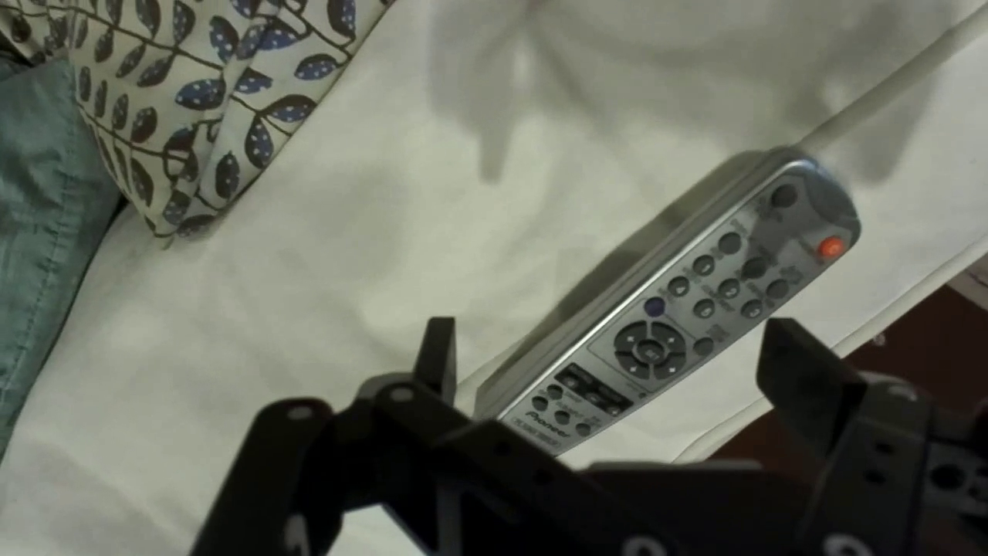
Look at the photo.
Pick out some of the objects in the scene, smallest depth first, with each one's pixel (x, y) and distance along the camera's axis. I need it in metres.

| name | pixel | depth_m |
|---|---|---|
| silver remote control | [781, 222] | 0.179 |
| leaf patterned pillow | [185, 103] | 0.226 |

